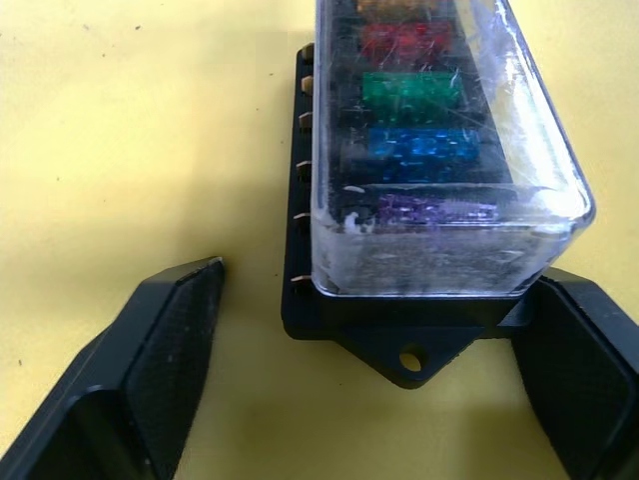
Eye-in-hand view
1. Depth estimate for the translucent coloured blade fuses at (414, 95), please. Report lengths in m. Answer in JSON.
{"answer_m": 0.07}
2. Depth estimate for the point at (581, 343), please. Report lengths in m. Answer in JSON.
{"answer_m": 0.07}
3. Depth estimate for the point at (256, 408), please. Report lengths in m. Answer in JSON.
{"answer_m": 0.09}
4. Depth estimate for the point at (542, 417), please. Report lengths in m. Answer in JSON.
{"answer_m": 0.08}
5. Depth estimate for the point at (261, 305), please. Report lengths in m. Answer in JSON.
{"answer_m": 0.10}
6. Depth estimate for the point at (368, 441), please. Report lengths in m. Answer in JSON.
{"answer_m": 0.08}
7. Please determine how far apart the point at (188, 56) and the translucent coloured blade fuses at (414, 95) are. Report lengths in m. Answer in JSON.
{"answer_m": 0.10}
